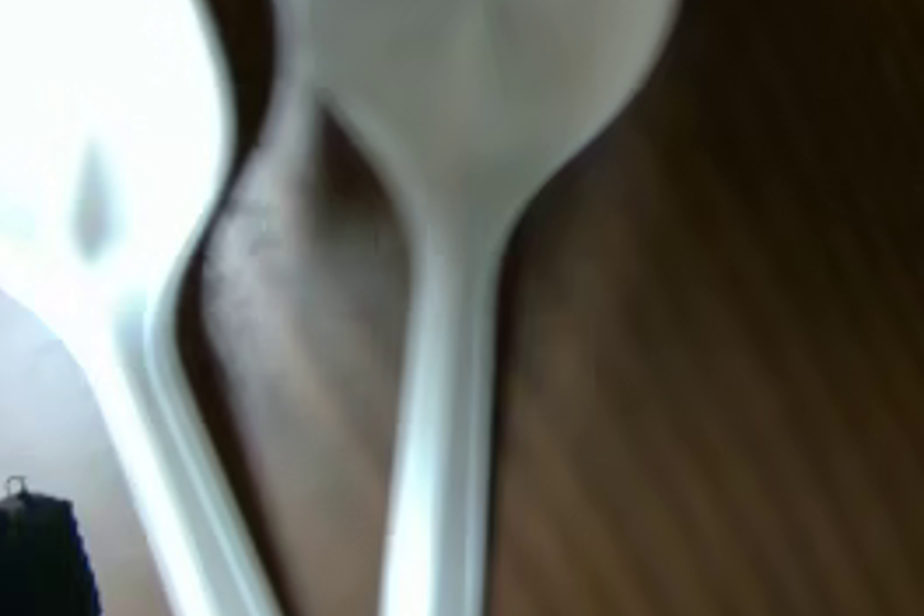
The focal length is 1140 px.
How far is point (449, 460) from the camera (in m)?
0.133
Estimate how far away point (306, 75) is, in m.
0.118
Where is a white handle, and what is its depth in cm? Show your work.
Position in the image: (442, 449)
Endpoints: (390, 511), (485, 517)
Apparent size = √((485 - 390)² + (517 - 511)²) = 95 px
Physical size ≈ 1.1 cm
Distance from the camera = focal length × physical size / apparent size = 1140 × 1.1 / 95 = 13.2 cm
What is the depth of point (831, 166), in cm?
12.4
